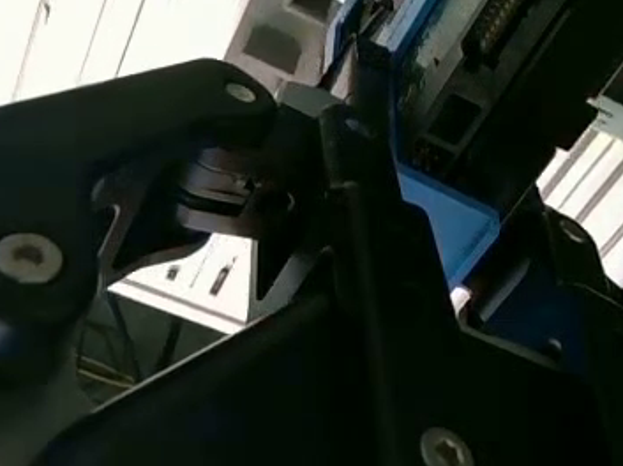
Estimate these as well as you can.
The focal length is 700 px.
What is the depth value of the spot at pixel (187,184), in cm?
10.9 cm

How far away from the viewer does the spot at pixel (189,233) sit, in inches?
4.5 in

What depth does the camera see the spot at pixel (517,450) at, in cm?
8.0 cm

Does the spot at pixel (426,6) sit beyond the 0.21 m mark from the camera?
Nope

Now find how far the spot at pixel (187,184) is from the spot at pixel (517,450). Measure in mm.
61 mm

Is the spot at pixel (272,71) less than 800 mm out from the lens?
Yep

